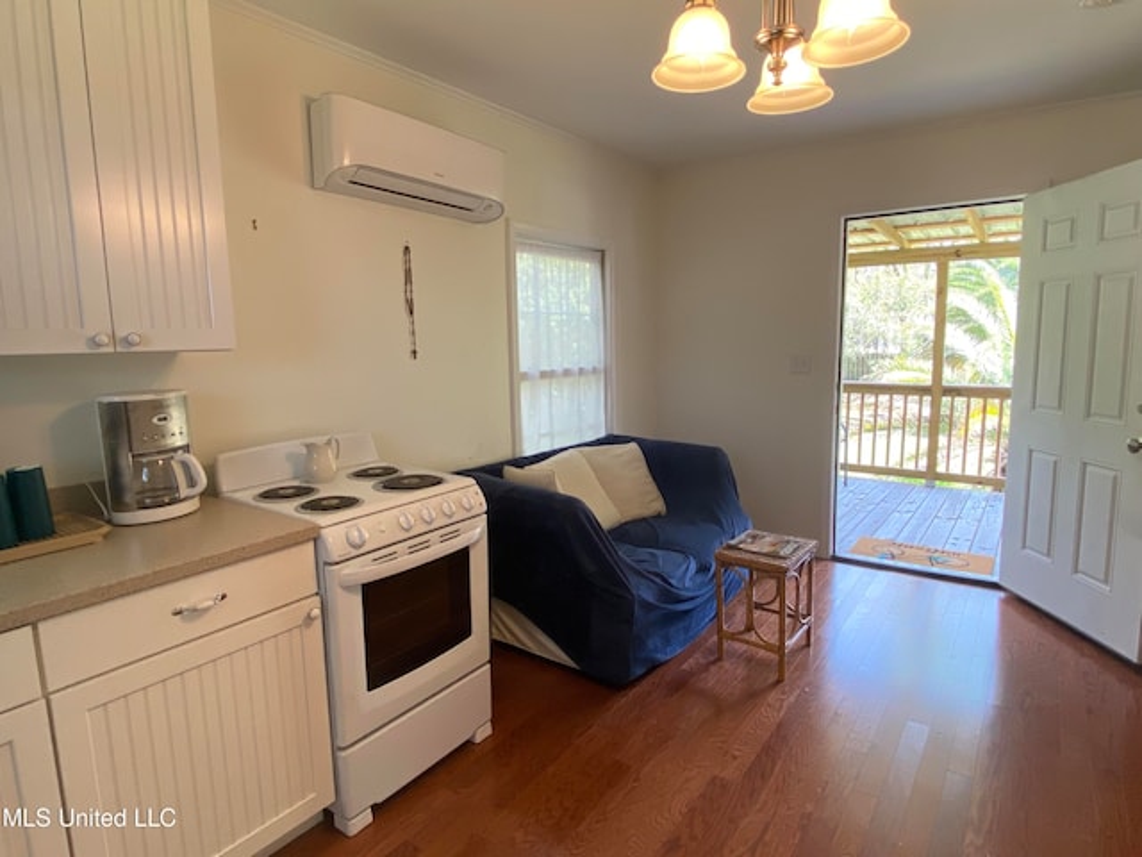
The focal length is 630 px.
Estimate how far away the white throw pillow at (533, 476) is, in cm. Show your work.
Endpoints: (502, 470), (556, 480)
Physical size: about 24.2 cm
Size in the image = sqrt((556 - 502)^2 + (480 - 470)^2) = 55 px
Depth = focal length * physical size / size in the image = 630 * 24.2 / 55 = 277.2 cm
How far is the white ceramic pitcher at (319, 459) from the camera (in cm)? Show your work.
Endpoints: (322, 439), (322, 482)
Physical size: about 15.1 cm
Size in the image = 482 - 439 = 43 px
Depth = focal length * physical size / size in the image = 630 * 15.1 / 43 = 221.2 cm
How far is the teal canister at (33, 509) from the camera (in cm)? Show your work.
Endpoints: (21, 467), (38, 540)
Physical size: about 18.3 cm
Size in the image = sqrt((38 - 21)^2 + (540 - 467)^2) = 75 px
Depth = focal length * physical size / size in the image = 630 * 18.3 / 75 = 153.7 cm
